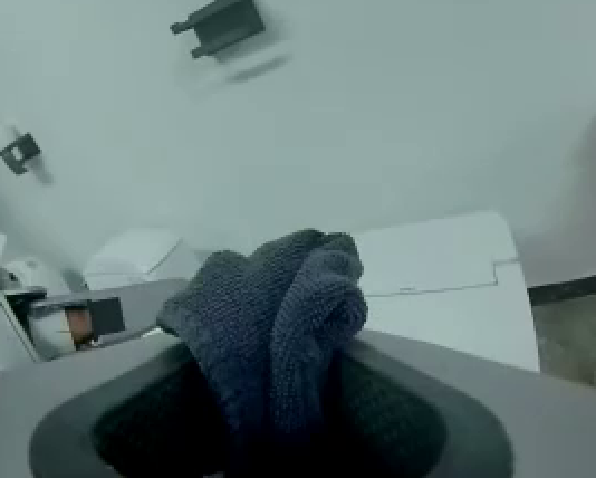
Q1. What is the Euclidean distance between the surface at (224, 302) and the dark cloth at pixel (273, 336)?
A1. The actual distance between the surface at (224, 302) and the dark cloth at pixel (273, 336) is close to 1.6 centimetres.

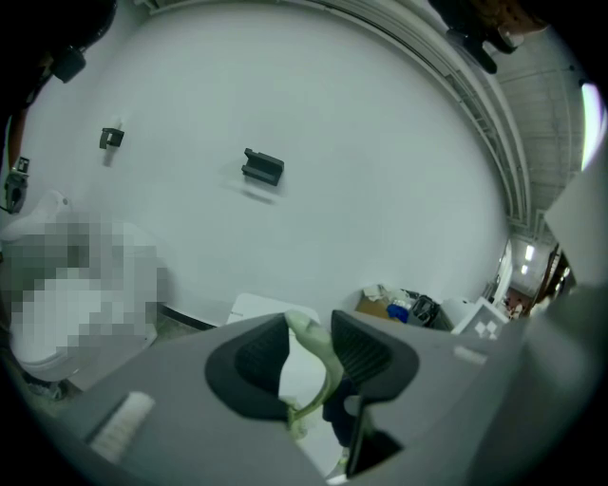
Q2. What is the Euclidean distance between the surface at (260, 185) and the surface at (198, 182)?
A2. The actual distance between the surface at (260, 185) and the surface at (198, 182) is close to 32.3 centimetres.

